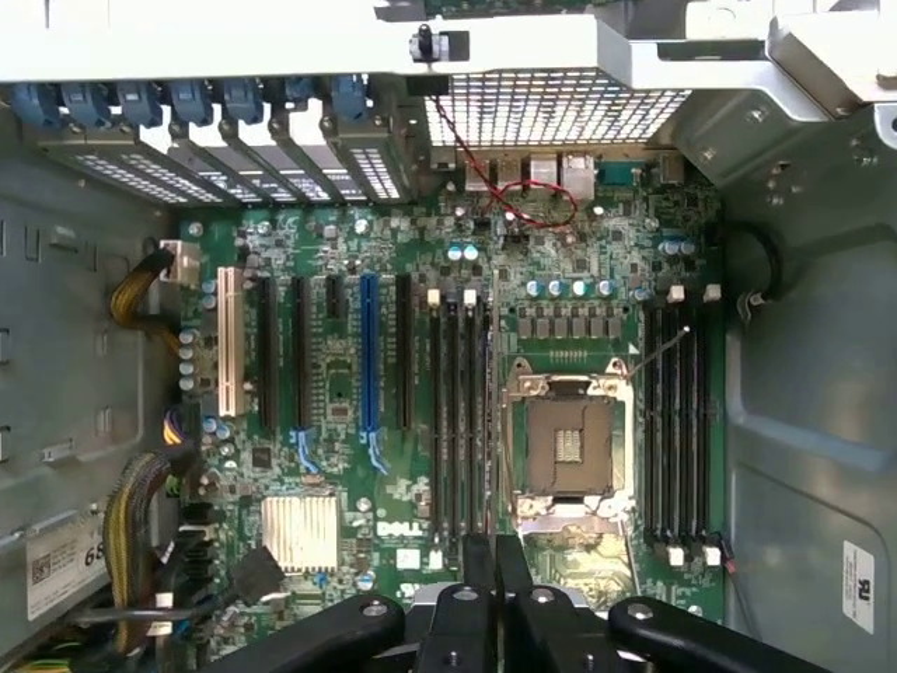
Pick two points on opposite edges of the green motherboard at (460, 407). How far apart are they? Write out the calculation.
Physical size ≈ 30.6 cm
Edges: (204, 426), (723, 388)
Apparent size = √((723 - 204)² + (426 - 388)²) = 520 px
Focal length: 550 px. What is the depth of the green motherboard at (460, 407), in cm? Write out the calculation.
Depth = focal length × physical size / apparent size = 550 × 30.6 / 520 = 32.4 cm
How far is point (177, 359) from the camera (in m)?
0.335
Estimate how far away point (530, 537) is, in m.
0.327
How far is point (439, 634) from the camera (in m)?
0.086
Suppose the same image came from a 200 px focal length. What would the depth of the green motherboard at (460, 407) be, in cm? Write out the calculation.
Depth = focal length × physical size / apparent size = 200 × 30.6 / 520 = 11.8 cm
